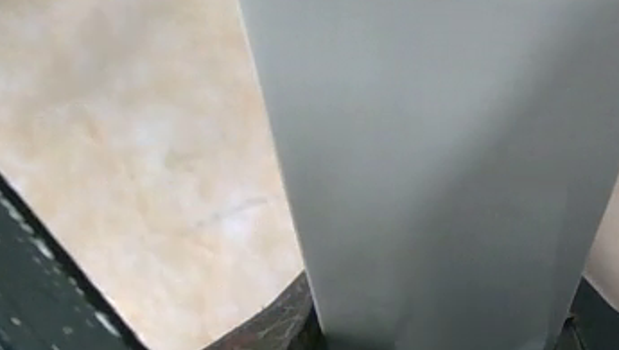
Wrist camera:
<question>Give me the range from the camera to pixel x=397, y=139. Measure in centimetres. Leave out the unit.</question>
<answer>6.9</answer>
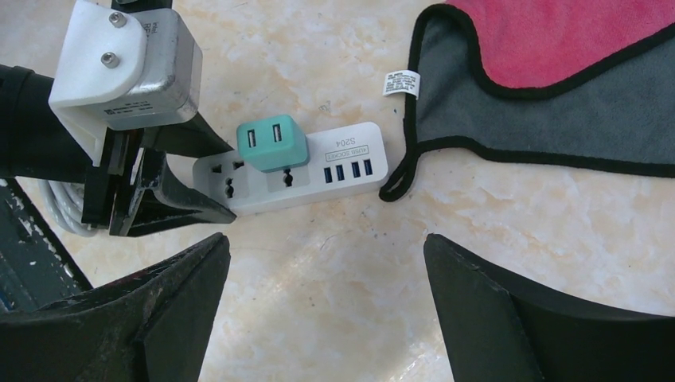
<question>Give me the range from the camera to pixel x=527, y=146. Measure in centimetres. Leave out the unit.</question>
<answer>27.2</answer>
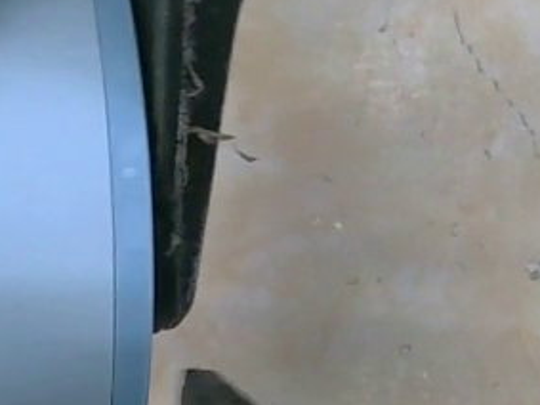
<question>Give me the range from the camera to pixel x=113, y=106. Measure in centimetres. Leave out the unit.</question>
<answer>9.6</answer>
